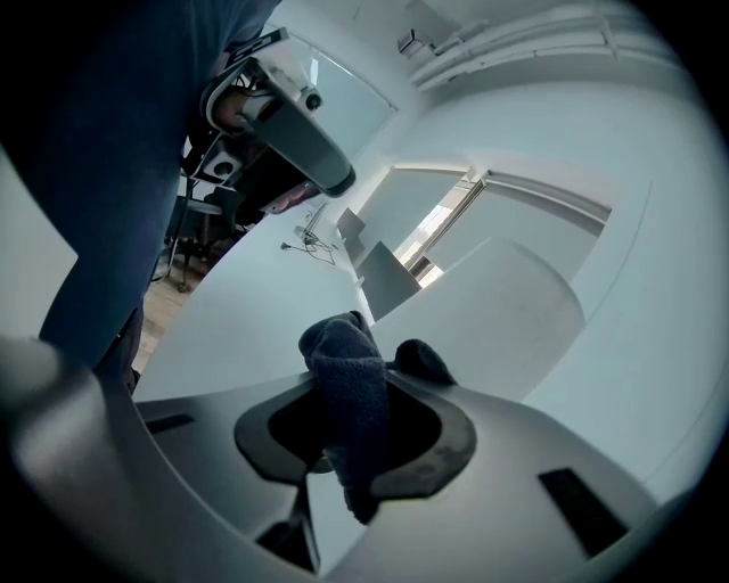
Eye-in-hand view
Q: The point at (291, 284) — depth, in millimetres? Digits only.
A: 571
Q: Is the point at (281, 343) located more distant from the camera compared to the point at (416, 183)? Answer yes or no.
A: no
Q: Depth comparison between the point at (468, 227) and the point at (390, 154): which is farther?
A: point at (390, 154)
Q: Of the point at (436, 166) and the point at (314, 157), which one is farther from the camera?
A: point at (436, 166)
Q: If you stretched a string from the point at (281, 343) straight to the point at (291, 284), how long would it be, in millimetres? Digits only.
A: 251
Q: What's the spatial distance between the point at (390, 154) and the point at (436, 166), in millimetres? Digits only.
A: 958
